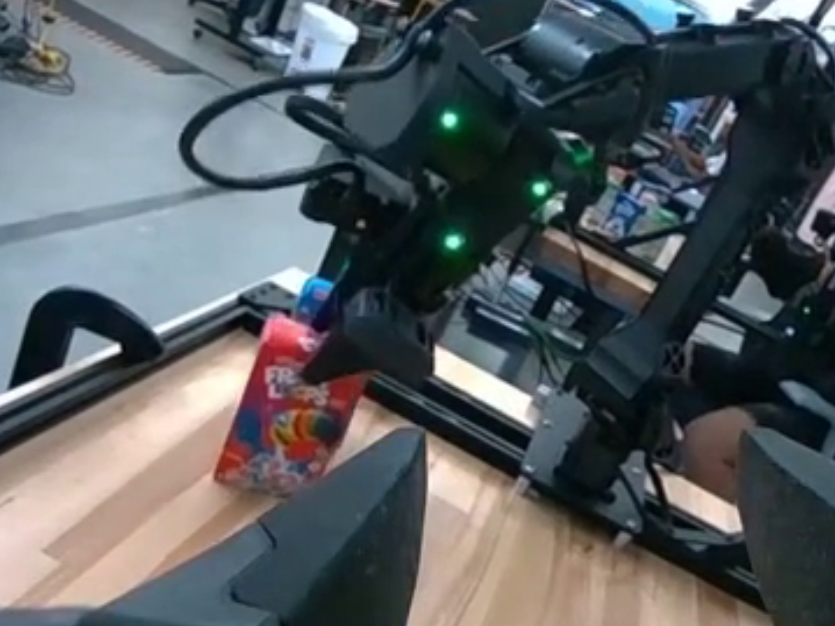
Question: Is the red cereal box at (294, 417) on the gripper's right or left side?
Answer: Horizontally, the red cereal box at (294, 417) is offset from the gripper to the left.

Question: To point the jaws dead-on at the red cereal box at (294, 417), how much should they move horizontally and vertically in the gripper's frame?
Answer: To line the gripper up with the red cereal box at (294, 417) in its own frame, it should move 0.170 m left and 0.177 m down.

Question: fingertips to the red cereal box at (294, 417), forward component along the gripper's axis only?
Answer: In the gripper's forward direction, the gap from the tips to the red cereal box at (294, 417) measures 0.375 m.

